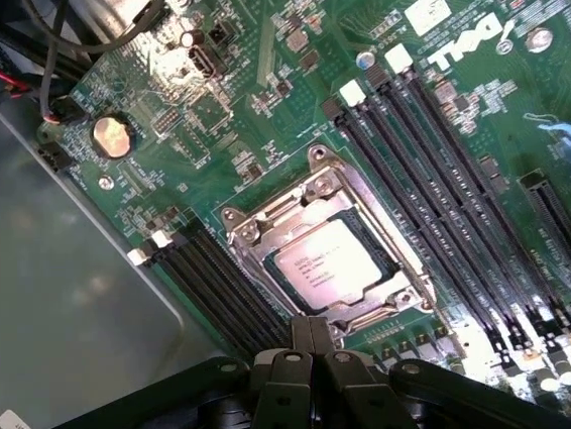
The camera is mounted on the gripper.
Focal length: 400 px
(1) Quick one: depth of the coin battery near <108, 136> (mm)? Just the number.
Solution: 192
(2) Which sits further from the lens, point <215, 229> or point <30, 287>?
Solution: point <215, 229>
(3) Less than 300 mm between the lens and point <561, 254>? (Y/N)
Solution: Y
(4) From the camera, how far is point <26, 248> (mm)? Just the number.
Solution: 175
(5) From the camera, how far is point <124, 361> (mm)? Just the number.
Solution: 186
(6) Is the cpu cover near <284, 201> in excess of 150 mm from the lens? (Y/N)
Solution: Y
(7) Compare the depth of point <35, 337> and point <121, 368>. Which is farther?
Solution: point <121, 368>
